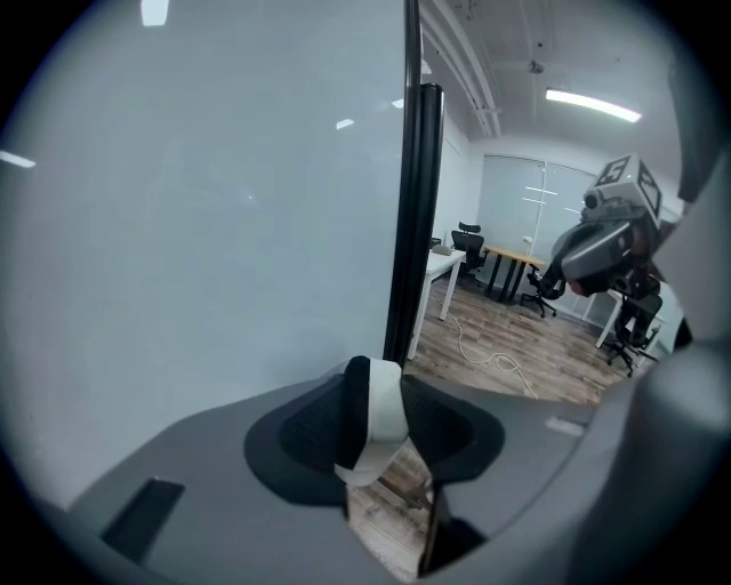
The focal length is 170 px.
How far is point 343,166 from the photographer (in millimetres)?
74

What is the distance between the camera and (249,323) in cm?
6.6

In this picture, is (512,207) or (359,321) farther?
(512,207)

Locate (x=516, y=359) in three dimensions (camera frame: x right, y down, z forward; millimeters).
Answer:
(1397, 636, 1258)

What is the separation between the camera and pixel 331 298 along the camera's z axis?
3.91 inches

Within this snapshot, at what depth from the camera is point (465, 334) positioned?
1.59 m

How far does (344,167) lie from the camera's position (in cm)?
7.5

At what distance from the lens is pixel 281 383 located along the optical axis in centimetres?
8.8

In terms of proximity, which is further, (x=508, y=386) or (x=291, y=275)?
(x=508, y=386)

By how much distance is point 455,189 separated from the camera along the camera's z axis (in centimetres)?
226.4

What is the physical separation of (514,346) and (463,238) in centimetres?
170.3

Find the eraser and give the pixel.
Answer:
(383,417)

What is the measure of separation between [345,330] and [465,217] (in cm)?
355.3

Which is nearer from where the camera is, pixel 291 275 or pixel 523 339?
pixel 291 275

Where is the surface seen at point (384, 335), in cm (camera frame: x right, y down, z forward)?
(1.6, 4.3, 16.7)

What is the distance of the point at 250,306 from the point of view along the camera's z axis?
0.07 meters

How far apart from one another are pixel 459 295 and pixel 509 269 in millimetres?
866

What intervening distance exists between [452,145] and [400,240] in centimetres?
294.3
